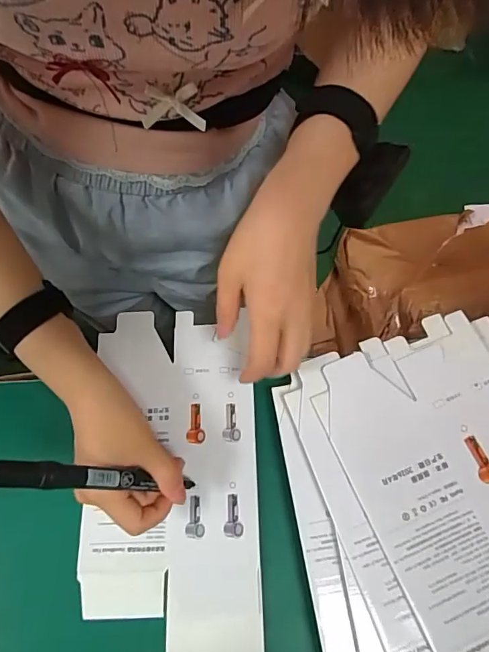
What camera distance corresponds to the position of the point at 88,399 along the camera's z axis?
0.321 meters

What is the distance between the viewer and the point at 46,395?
465mm

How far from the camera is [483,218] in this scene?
114.5cm

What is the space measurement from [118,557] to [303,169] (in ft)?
1.028

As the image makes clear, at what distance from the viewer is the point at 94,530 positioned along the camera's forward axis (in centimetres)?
35.5

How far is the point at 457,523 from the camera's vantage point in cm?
30.5

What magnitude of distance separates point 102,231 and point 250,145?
0.148m

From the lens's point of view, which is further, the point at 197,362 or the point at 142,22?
the point at 197,362

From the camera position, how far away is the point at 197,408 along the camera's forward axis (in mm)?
386

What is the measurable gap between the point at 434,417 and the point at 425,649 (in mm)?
144

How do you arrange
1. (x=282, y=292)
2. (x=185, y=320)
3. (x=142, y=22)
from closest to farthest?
1. (x=142, y=22)
2. (x=282, y=292)
3. (x=185, y=320)

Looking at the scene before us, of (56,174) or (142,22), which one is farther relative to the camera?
(56,174)

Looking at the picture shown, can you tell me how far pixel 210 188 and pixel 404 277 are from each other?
79.9cm

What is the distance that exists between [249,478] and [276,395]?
70 mm

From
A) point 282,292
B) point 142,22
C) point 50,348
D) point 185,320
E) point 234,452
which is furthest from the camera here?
point 185,320

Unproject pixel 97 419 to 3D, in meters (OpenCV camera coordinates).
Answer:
(-0.103, 0.066, 0.320)

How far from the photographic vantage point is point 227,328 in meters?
0.335

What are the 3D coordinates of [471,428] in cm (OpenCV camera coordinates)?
(16.0, 7.3, 32.5)

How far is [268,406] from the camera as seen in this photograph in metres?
0.386

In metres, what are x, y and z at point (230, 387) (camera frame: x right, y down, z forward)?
(-0.012, 0.053, 0.389)

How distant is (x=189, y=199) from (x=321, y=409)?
0.209 meters

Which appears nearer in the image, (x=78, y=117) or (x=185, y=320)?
(x=78, y=117)

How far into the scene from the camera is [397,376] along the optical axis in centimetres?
34.5
